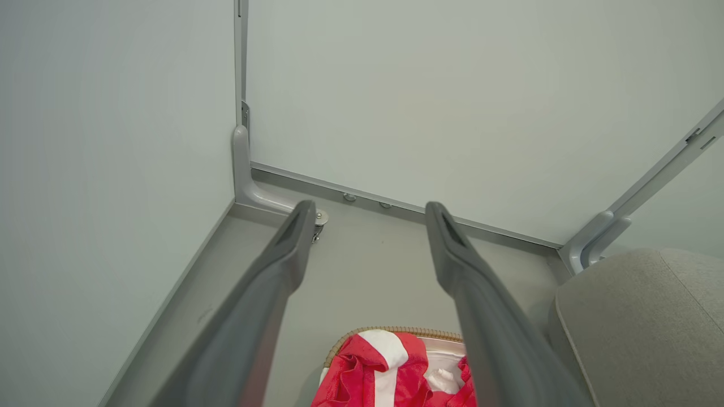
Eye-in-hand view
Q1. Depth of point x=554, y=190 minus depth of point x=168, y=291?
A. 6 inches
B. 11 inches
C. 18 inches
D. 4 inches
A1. B. 11 inches

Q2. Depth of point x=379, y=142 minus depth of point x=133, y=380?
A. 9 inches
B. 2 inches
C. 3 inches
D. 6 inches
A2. A. 9 inches

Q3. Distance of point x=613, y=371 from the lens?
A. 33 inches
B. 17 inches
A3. B. 17 inches

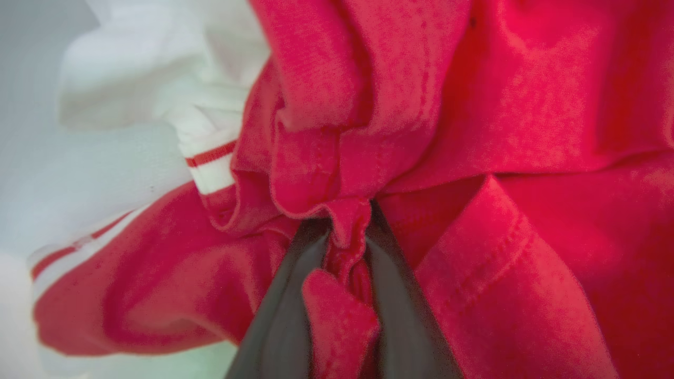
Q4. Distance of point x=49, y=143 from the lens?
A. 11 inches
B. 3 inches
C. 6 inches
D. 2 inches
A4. B. 3 inches

